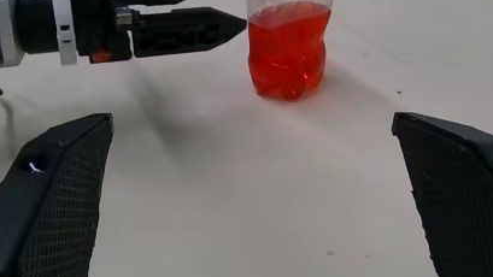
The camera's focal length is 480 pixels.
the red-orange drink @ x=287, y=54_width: 5.7 cm
